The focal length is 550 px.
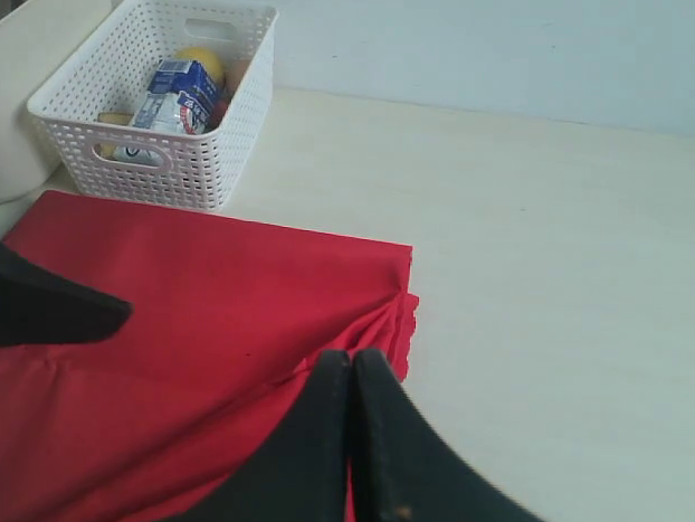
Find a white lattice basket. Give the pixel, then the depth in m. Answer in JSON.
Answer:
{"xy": [161, 159], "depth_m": 0.419}

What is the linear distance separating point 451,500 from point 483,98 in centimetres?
56.0

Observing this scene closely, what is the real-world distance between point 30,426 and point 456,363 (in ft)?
0.897

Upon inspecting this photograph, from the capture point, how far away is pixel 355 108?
58.5 centimetres

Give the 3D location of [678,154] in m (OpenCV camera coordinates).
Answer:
(0.338, -0.109, 0.563)

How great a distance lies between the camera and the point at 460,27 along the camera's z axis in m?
0.515

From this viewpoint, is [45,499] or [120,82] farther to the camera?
[120,82]

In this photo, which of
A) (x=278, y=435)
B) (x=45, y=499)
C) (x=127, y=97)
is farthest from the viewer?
(x=127, y=97)

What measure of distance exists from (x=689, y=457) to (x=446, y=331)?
0.555 feet

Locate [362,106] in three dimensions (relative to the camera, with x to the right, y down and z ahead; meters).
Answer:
(0.016, -0.166, 0.587)

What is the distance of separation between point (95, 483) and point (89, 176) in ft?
0.767

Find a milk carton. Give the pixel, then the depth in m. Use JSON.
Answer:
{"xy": [177, 97], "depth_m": 0.465}

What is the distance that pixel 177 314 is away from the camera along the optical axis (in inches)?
15.58

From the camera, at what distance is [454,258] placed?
1.482 feet

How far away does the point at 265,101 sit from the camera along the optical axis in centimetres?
54.8

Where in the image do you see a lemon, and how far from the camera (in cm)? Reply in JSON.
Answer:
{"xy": [211, 65], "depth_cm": 53.6}

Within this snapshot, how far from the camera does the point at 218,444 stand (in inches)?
13.25

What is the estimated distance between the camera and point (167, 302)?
15.84 inches

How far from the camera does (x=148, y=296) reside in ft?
1.331

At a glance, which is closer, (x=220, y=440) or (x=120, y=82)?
(x=220, y=440)
